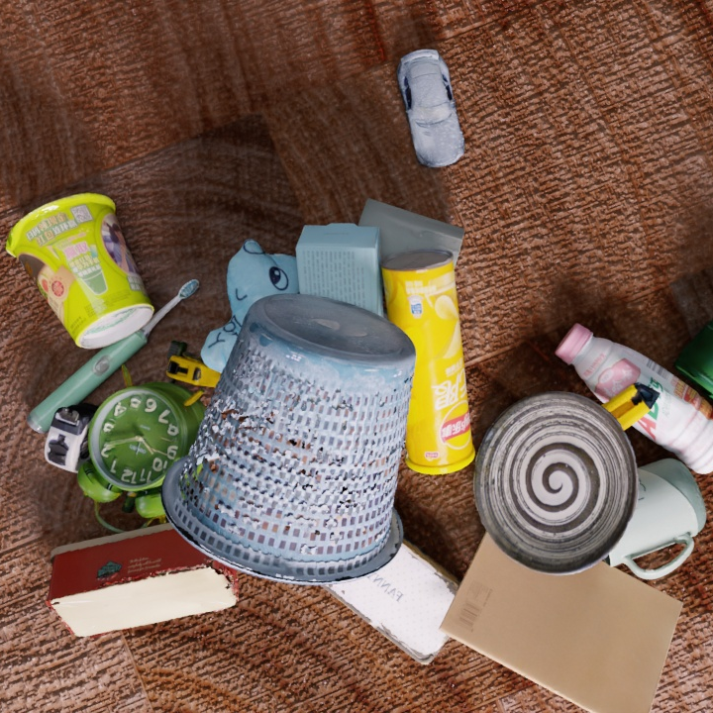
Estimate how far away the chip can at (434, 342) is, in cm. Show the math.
Opposite edges: (416, 250), (440, 475)
Real span across the line of sight ≈ 22.0 cm
Apparent span = √((440 - 416)² + (475 - 250)²) = 226 px
Focal length ≈ 910 px
Depth = focal length · real span / apparent span = 910 · 22.0 / 226 = 88.6 cm
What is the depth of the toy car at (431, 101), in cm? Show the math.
Opposite edges: (417, 50), (445, 166)
Real span across the line of sight ≈ 12.5 cm
Apparent span = √((445 - 417)² + (166 - 50)²) = 119 px
Depth = focal length · real span / apparent span = 910 · 12.5 / 119 = 95.6 cm
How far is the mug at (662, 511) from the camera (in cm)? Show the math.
Opposite edges: (681, 462), (641, 579)
Real span across the line of sight ≈ 12.2 cm
Apparent span = √((681 - 641)² + (579 - 462)²) = 124 px
Depth = focal length · real span / apparent span = 910 · 12.2 / 124 = 89.5 cm
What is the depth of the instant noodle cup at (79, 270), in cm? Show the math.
Opposite edges: (50, 202), (105, 347)
Real span across the line of sight ≈ 15.2 cm
Apparent span = √((105 - 50)² + (347 - 202)²) = 155 px
Depth = focal length · real span / apparent span = 910 · 15.2 / 155 = 89.2 cm
